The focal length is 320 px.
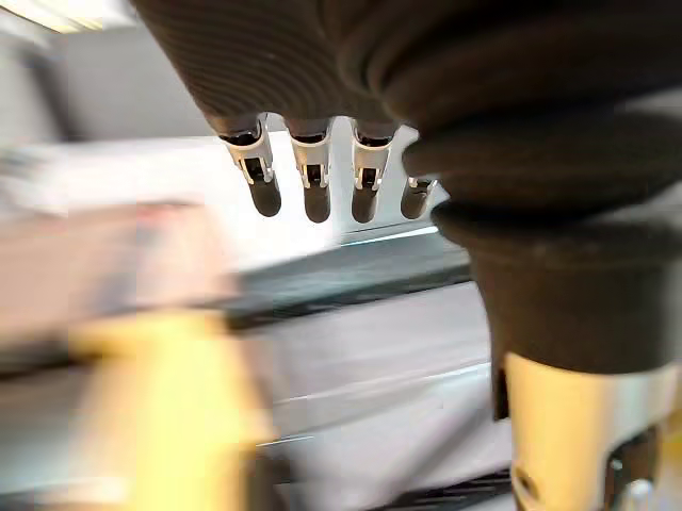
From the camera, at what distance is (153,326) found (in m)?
0.29

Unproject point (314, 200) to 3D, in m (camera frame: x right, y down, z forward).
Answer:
(-0.018, -0.038, 0.181)

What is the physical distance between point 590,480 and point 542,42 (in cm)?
7.1

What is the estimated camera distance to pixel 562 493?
0.197 ft

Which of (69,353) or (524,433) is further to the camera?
(69,353)

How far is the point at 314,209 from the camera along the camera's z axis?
0.611ft

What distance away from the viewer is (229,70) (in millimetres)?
72

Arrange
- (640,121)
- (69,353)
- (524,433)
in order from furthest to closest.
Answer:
(69,353) → (524,433) → (640,121)

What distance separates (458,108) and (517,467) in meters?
0.07

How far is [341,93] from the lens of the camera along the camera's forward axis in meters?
0.08

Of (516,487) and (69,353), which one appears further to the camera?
(69,353)

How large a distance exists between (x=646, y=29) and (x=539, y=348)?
4.7 centimetres

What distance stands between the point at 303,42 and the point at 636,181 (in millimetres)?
62

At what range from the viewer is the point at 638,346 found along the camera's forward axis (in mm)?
50

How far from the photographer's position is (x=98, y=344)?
0.28 metres

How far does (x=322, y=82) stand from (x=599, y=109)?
0.06 m

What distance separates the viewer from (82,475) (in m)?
0.18

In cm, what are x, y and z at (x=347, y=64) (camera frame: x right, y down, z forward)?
(0.0, -4.0, 6.3)

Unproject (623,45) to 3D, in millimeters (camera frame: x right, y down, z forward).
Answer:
(34, -28, 39)

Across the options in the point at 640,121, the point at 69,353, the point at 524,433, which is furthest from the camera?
the point at 69,353

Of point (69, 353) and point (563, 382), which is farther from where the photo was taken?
point (69, 353)

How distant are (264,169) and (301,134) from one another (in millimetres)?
25

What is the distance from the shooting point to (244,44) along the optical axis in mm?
65
